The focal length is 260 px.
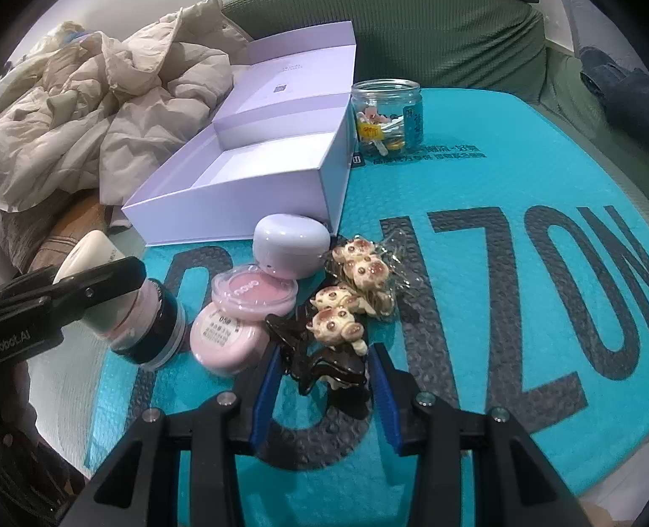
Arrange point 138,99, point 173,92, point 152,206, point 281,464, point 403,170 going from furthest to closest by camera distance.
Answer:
point 173,92 > point 138,99 > point 403,170 > point 152,206 > point 281,464

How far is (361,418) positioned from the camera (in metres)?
0.113

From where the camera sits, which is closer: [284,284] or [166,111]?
[284,284]

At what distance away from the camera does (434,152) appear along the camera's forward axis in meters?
0.258

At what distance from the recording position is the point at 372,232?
0.640 feet

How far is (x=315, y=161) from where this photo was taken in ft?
0.918

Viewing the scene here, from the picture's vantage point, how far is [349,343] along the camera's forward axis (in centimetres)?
10.6

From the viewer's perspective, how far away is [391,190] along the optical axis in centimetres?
22.4

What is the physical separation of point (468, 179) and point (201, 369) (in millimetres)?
278

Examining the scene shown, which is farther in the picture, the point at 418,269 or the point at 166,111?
the point at 166,111

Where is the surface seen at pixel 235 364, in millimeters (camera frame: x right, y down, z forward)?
(-49, 56, 130)

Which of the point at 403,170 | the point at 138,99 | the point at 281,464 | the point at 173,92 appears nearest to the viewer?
the point at 281,464

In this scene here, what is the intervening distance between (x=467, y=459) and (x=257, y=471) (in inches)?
4.22

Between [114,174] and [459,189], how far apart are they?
45.7 centimetres

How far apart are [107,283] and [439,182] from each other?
26.4 cm

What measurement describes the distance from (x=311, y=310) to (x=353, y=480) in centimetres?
8.9

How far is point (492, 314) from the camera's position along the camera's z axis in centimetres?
13.3

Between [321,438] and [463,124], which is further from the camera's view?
[463,124]

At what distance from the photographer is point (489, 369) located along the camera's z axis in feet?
0.370

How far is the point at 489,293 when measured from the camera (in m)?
0.142

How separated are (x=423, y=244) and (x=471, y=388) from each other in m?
0.105

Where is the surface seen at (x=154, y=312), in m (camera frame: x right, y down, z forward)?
(-0.111, 0.030, 0.142)

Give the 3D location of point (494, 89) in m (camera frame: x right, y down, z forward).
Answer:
(0.421, -0.448, 0.437)
